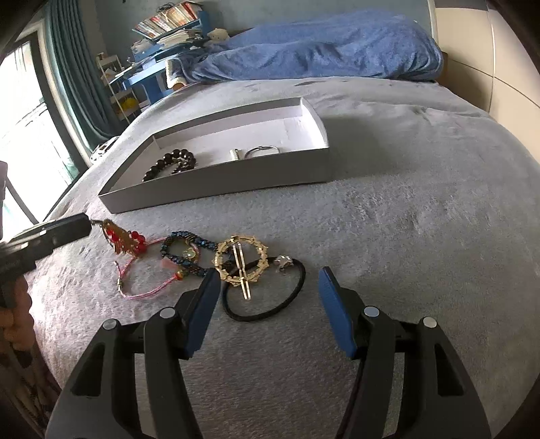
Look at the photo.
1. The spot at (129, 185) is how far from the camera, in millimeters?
roughly 270 millimeters
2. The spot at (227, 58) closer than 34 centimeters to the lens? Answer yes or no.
no
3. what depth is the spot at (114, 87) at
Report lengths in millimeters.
roughly 1366 millimeters
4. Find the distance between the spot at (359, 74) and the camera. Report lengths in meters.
roughly 0.655 meters
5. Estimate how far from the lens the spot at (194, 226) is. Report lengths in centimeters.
roughly 18.7 centimeters
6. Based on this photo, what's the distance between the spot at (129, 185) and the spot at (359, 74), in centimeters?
roughly 91.8 centimeters
